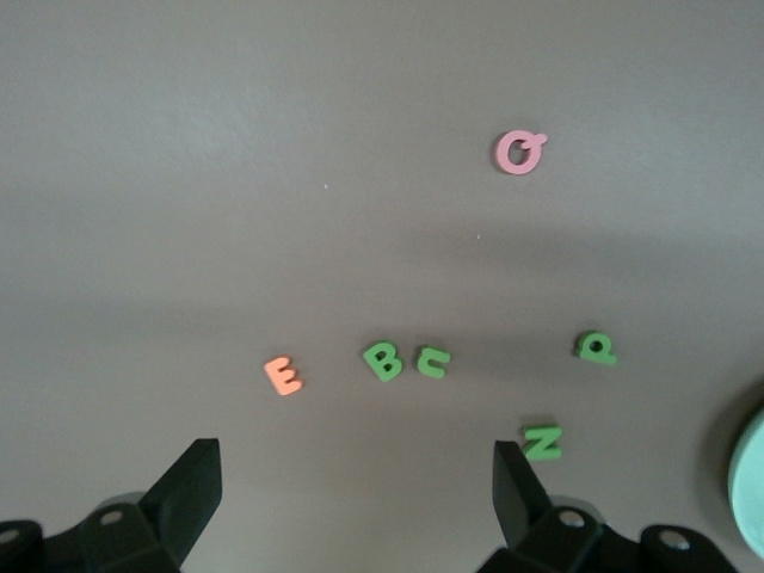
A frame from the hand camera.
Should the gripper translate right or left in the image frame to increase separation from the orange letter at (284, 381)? right
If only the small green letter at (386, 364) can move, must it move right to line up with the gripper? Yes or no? no
